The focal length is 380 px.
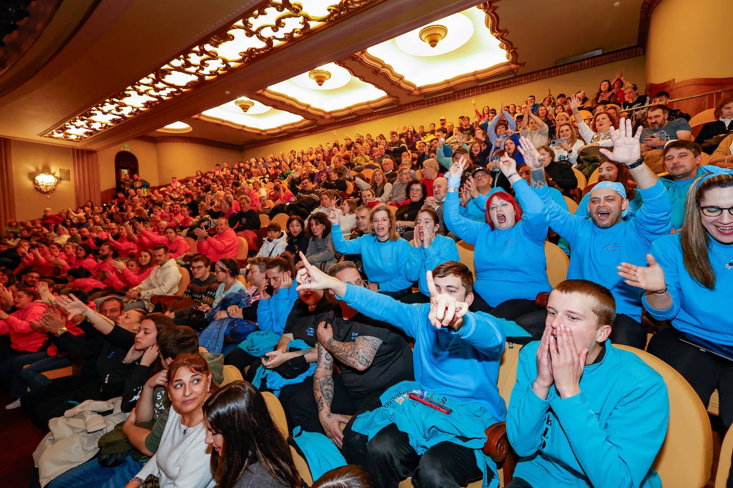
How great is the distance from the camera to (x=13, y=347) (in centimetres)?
391

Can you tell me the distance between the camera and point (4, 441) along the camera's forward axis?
293 cm

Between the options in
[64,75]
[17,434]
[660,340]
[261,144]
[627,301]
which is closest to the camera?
[660,340]

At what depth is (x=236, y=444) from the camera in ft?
4.21

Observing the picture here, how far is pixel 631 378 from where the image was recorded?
104 cm

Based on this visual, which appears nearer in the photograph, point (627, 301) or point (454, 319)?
point (454, 319)

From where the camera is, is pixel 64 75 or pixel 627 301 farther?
pixel 64 75

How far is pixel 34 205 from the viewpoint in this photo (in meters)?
11.2

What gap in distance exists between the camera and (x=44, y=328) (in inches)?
138

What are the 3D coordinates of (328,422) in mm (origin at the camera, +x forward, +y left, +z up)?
(1773, 176, -823)

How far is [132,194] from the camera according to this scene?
11469mm

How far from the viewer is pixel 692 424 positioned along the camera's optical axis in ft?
3.53

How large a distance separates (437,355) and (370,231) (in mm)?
2203

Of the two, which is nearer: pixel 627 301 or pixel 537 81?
pixel 627 301

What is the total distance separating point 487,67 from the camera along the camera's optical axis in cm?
944

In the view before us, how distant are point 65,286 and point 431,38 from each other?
742cm

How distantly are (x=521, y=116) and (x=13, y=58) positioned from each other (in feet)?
28.0

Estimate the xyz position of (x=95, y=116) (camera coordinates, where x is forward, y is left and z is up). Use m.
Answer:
(9.02, 6.35, 2.99)

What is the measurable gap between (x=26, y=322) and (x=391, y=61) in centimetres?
857

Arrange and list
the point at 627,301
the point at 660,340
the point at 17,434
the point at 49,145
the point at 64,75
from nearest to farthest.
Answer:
1. the point at 660,340
2. the point at 627,301
3. the point at 17,434
4. the point at 64,75
5. the point at 49,145

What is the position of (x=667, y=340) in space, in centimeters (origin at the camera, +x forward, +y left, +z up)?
(159, -125, -40)

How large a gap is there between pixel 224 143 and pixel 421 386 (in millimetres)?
16578

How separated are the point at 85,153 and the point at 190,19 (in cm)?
948
